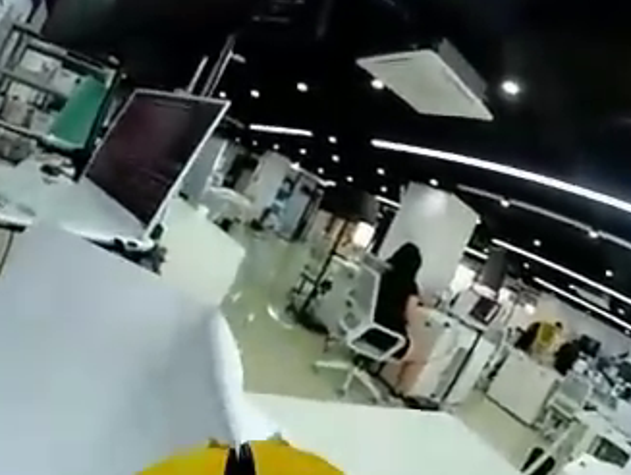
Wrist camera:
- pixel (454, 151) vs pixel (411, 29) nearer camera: Pixel (411, 29).
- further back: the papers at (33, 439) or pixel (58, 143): Pixel (58, 143).
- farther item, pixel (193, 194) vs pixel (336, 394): Pixel (193, 194).
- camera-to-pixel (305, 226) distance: 16.8 ft.
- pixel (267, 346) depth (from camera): 10.5 ft.
